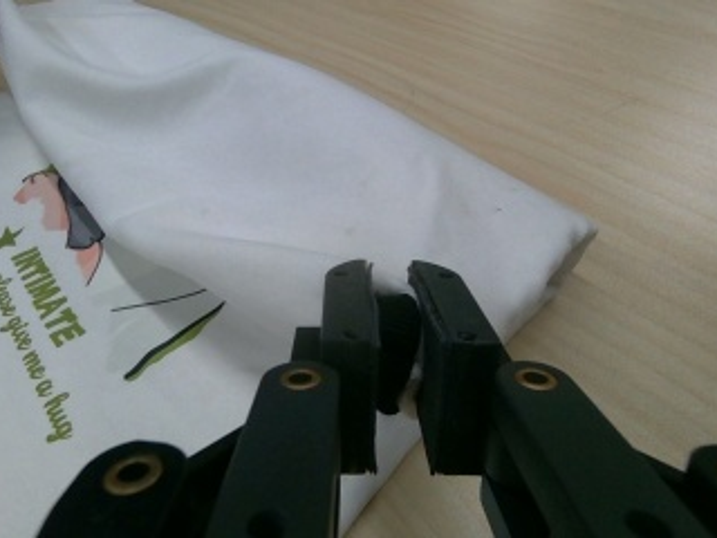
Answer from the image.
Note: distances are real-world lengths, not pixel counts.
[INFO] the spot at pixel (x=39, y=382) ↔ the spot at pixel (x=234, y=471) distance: 6.1 inches
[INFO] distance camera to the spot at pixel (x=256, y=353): 6.4 inches
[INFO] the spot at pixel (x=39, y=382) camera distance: 6.7 inches
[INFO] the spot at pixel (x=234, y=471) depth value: 2.1 inches
